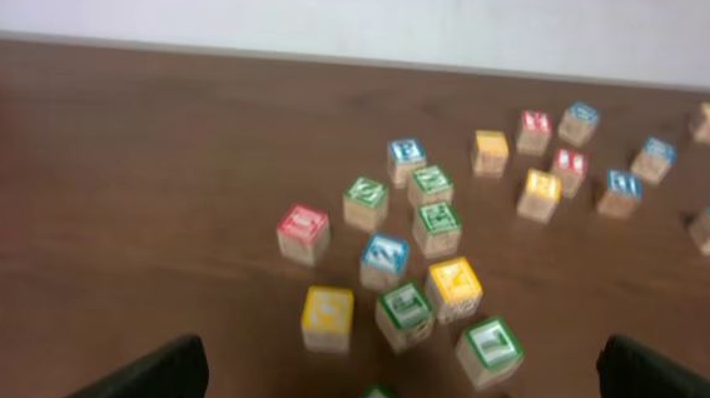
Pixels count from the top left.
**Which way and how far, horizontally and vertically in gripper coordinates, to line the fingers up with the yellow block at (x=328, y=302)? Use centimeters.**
4.7cm left, 10.0cm down

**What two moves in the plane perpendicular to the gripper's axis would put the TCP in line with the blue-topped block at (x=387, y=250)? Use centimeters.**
0.9cm left, 8.7cm down

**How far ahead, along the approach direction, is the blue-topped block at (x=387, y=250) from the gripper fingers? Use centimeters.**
roughly 19.2cm

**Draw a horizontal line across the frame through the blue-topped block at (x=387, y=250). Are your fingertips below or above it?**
below

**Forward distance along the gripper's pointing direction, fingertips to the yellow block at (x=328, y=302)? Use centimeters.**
roughly 14.8cm

